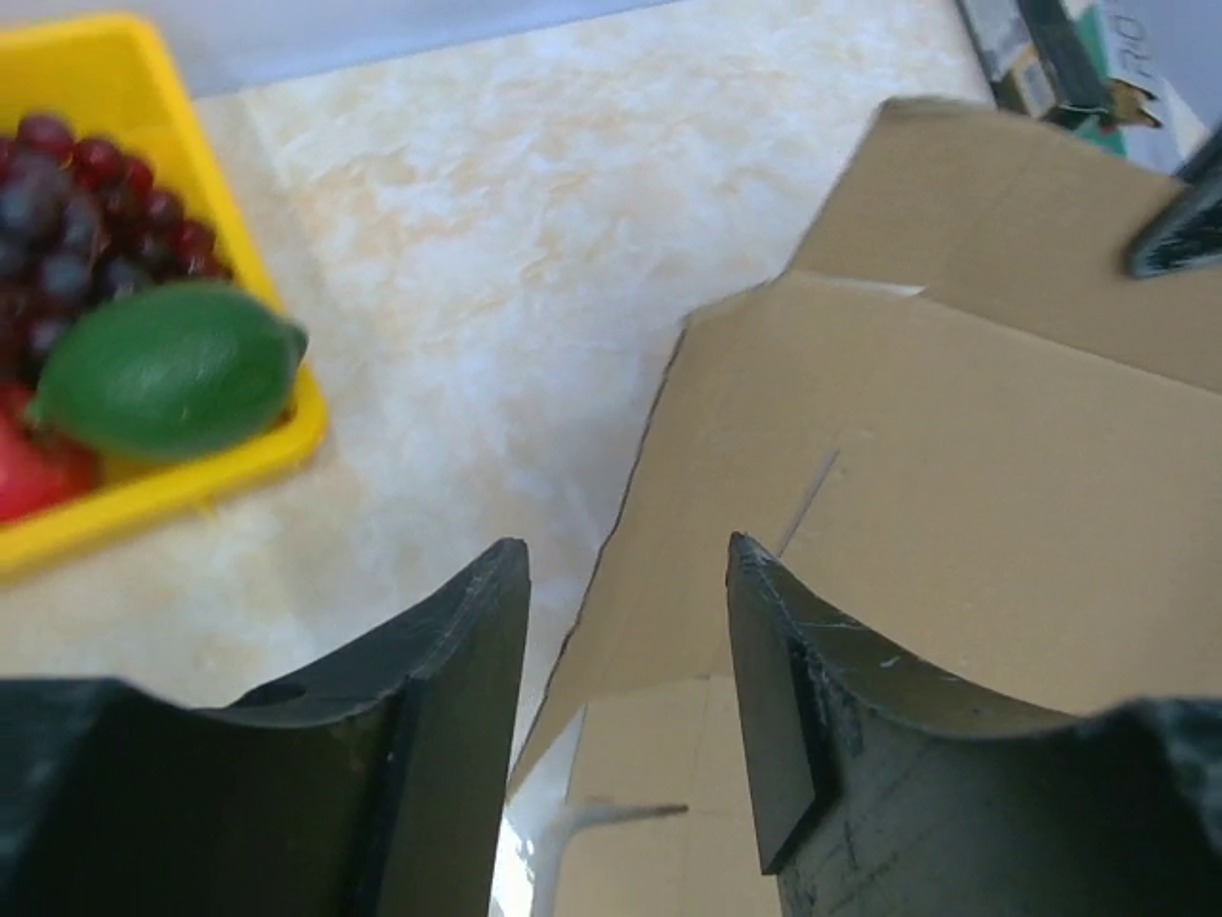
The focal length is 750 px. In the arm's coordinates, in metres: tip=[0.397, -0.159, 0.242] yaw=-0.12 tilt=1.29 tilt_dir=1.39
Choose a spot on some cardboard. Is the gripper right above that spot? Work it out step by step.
Cardboard: pixel (978, 457)
Going straight down, the gripper lands at: (529, 689)
Offset right in the image ≈ 0.151 m
Offset up in the image ≈ 0.071 m
Image right, in the arm's axes = (cos(yaw), sin(yaw)) = (cos(-0.12), sin(-0.12)) = (0.993, -0.120)
Image up, in the arm's axes = (-sin(yaw), cos(yaw)) = (0.120, 0.993)
Move = offset right * image right + offset up * image up = 0.151 * (0.993, -0.120) + 0.071 * (0.120, 0.993) = (0.158, 0.052) m
Target = tip + move = (0.397, -0.159) + (0.158, 0.052) = (0.555, -0.107) m
Length of the move = sqrt(0.158^2 + 0.052^2) = 0.166 m
Lined up (within 0.02 m)? 0.166 >= 0.02, so no
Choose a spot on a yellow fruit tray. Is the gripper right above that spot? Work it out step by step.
Yellow fruit tray: pixel (104, 71)
Going straight down, the gripper lands at: (529, 689)
Offset right in the image ≈ -0.228 m
Offset up in the image ≈ 0.278 m
Image right, in the arm's axes = (cos(yaw), sin(yaw)) = (cos(-0.12), sin(-0.12)) = (0.993, -0.120)
Image up, in the arm's axes = (-sin(yaw), cos(yaw)) = (0.120, 0.993)
Move = offset right * image right + offset up * image up = -0.228 * (0.993, -0.120) + 0.278 * (0.120, 0.993) = (-0.193, 0.303) m
Target = tip + move = (0.397, -0.159) + (-0.193, 0.303) = (0.204, 0.144) m
Length of the move = sqrt((-0.193)^2 + 0.303^2) = 0.359 m
Lined up (within 0.02 m)? 0.359 >= 0.02, so no
